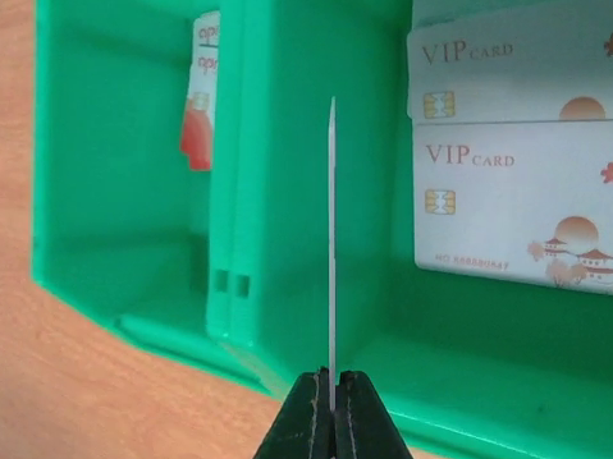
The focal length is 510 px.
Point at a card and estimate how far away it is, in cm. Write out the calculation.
Pixel: (576, 203)
Endpoints: (553, 123), (553, 285)
Size in the image = 285 − 123 = 162 px
Real size ≈ 5.2 cm
Depth = focal length × real size ÷ size in the image = 510 × 5.2 ÷ 162 = 16.4 cm
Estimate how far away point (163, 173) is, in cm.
25.1
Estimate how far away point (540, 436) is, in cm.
13.2
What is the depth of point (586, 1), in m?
0.149
